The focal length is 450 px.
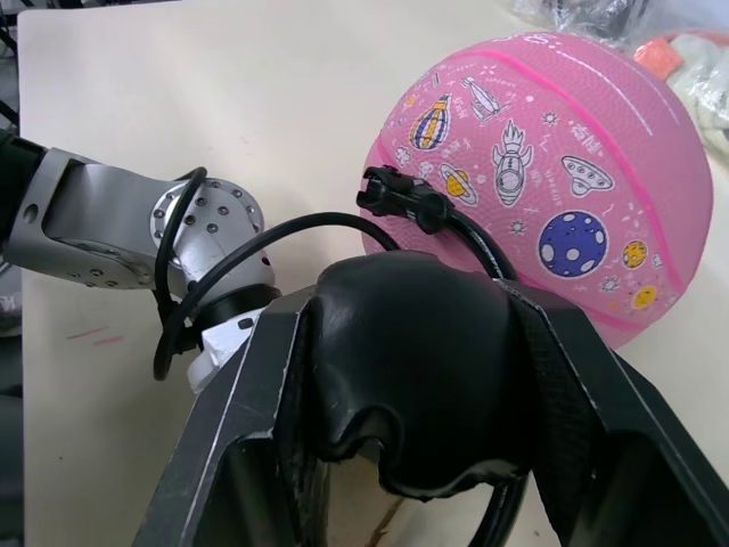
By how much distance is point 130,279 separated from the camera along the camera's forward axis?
0.242 m

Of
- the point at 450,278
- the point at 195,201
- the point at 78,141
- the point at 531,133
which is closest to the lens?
the point at 450,278

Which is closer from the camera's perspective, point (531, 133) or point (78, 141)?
point (531, 133)

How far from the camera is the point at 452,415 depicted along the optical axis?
6.6 cm

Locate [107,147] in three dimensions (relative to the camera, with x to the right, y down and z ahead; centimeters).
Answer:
(-23.6, -11.3, 40.5)

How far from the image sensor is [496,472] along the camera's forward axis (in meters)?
0.068

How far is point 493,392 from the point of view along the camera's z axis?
69 mm

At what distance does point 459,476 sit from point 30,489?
247 mm

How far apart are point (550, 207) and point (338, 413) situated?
0.148 metres

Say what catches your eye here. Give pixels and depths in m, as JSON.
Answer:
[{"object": "black handle", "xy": [416, 365], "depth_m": 0.068}, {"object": "black fitting", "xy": [399, 188], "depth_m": 0.182}, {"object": "thin black hose", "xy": [275, 234], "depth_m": 0.199}]

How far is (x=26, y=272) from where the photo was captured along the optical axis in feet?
0.991

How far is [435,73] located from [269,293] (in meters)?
0.140

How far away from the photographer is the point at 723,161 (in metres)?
0.449

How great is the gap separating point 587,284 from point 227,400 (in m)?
0.171

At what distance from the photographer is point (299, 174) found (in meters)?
0.393

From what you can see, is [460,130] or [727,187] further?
[727,187]

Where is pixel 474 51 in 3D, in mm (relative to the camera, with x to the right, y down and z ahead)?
(53, -105, 211)

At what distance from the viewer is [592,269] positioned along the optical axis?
18.6cm
